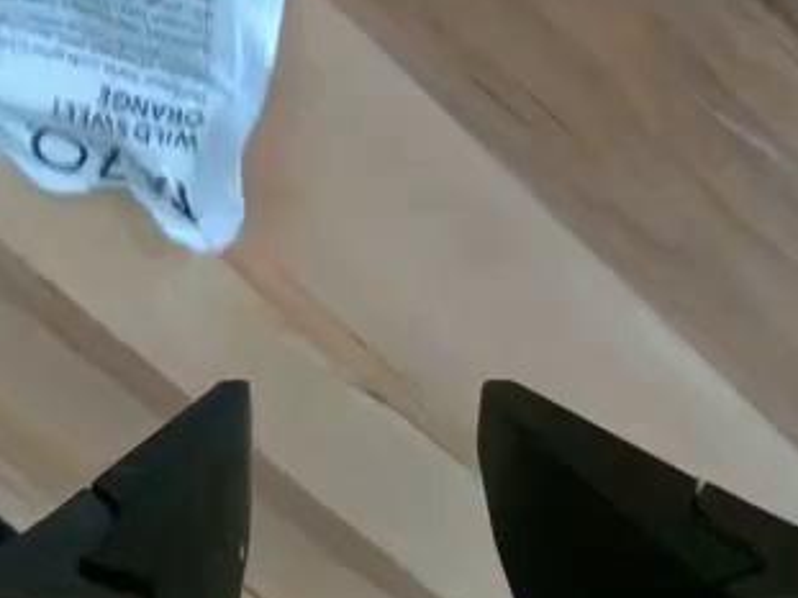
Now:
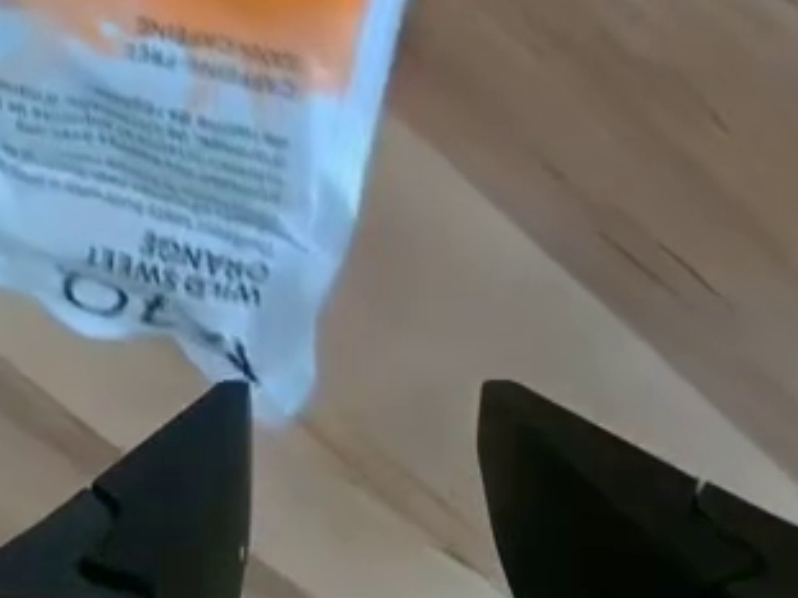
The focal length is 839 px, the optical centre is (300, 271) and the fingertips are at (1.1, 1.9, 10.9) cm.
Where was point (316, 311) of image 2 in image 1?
[242, 152]
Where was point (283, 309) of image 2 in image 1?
[216, 152]
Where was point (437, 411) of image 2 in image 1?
[350, 252]
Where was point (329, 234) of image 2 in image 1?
[251, 82]
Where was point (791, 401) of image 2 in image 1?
[638, 230]
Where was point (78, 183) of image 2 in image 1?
[44, 45]
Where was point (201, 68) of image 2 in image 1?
out of view
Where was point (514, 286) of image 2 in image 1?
[404, 125]
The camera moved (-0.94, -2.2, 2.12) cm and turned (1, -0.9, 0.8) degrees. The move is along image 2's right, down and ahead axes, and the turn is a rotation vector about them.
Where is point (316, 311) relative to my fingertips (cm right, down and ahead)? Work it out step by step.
In image 1: (242, 152)
Lens distortion: small
Corrected for the turn = (242, 152) rotated by (-1, 0.9, -0.8) degrees = (254, 168)
Disparity in y = 168 - 311 = -143 px
Pixels from centre = 168 - 271 = -103 px
Depth = (focal length * move down - pixels from centre * move ahead) / disparity = (839 * (-2.2) - (-103) * 2.12) / (-143) = (-1845.8 - (-218.36)) / (-143) = -1627.44 / (-143) = 11.4 cm
Right of the camera = (x - centre x) * depth / focal length = (316 - 300) * 11.4 / 839 = 0.2 cm
Down from the camera = (y - centre y) * depth / focal length = (311 - 271) * 11.4 / 839 = 0.5 cm
Offset = (right, down, depth) - fingertips = (0.2, 0.5, 11.4) - (1.1, 1.9, 10.9) = (-0.9, -1.4, 0.5) cm
Would closing now pinch that exact spot? maybe
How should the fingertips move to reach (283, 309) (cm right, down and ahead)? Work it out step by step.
In image 1: (216, 152)
Lens distortion: small
Corrected for the turn = (216, 152) rotated by (-1, 0.9, -0.8) degrees = (228, 168)
Disparity in y = 168 - 309 = -141 px
Pixels from centre = 168 - 271 = -103 px
Depth = (focal length * move down - pixels from centre * move ahead) / disparity = (839 * (-2.2) - (-103) * 2.12) / (-141) = (-1845.8 - (-218.36)) / (-141) = -1627.44 / (-141) = 11.5 cm
Right of the camera = (x - centre x) * depth / focal length = (283 - 300) * 11.5 / 839 = -0.2 cm
Down from the camera = (y - centre y) * depth / focal length = (309 - 271) * 11.5 / 839 = 0.5 cm
Offset = (right, down, depth) - fingertips = (-0.2, 0.5, 11.5) - (1.1, 1.9, 10.9) = (-1.3, -1.4, 0.6) cm
Would closing now pinch that exact spot? maybe
